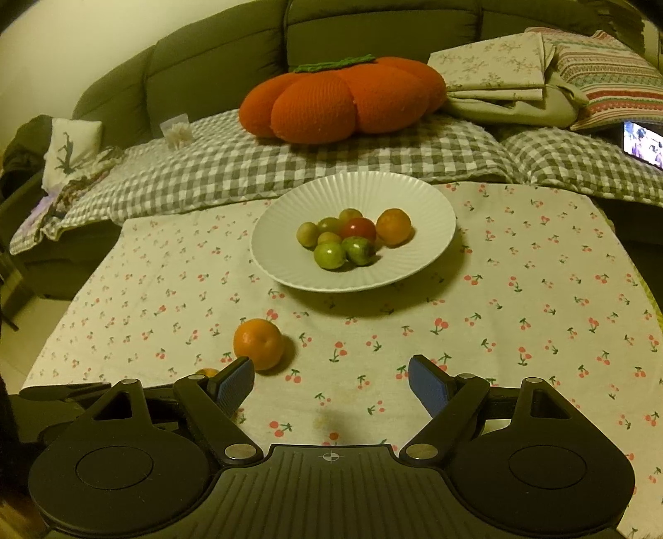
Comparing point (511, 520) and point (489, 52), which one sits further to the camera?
point (489, 52)

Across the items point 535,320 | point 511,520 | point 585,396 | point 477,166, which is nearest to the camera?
point 511,520

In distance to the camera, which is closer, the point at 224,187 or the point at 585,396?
the point at 585,396

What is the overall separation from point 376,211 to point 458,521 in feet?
1.145

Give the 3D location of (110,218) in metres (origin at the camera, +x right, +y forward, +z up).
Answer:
(-0.479, 0.530, 0.146)

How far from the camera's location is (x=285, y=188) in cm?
43.3

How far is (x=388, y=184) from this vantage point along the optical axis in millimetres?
363

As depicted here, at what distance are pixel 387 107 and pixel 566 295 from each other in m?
0.327

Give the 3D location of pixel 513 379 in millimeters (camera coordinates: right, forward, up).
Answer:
(136, 197, -70)

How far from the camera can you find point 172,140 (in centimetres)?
60.4

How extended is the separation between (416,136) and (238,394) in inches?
17.56

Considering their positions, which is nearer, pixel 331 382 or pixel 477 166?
pixel 331 382

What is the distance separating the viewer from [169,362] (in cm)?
27.0

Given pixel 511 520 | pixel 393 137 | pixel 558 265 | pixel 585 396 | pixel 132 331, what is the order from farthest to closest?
pixel 393 137 > pixel 132 331 > pixel 558 265 > pixel 585 396 > pixel 511 520

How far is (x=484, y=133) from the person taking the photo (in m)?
0.441

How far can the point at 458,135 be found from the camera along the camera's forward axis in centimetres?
42.0

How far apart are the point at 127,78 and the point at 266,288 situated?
125.3cm

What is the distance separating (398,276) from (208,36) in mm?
1098

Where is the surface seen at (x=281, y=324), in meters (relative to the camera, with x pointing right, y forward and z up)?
(-0.047, 0.279, -0.034)

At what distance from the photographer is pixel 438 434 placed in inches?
2.49

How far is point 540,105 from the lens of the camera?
390mm

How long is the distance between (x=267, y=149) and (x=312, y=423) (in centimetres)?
41.9

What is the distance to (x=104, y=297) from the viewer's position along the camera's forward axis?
0.368 meters
